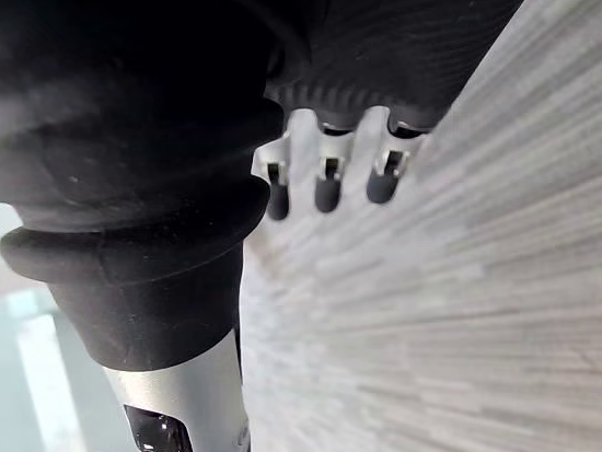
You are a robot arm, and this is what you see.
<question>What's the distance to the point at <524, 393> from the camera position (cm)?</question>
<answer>65.7 cm</answer>
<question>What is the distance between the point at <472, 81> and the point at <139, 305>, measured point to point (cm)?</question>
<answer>72.5 cm</answer>
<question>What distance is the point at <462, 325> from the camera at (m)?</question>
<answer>0.761 m</answer>
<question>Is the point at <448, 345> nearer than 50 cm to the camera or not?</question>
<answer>No</answer>
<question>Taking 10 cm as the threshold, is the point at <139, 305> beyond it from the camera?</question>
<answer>No</answer>
